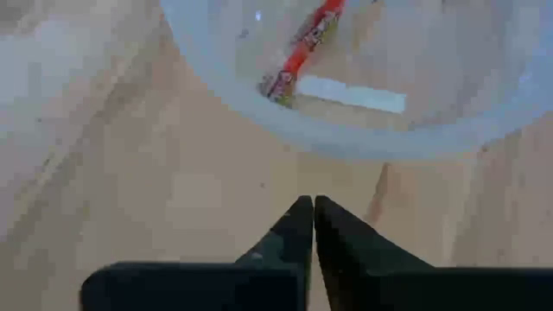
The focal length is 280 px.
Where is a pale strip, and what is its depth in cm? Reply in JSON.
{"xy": [351, 93], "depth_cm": 16.9}
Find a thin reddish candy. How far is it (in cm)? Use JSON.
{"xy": [301, 47], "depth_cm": 18.0}
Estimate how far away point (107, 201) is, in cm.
15.6
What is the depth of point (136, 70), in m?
0.18
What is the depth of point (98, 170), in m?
0.16
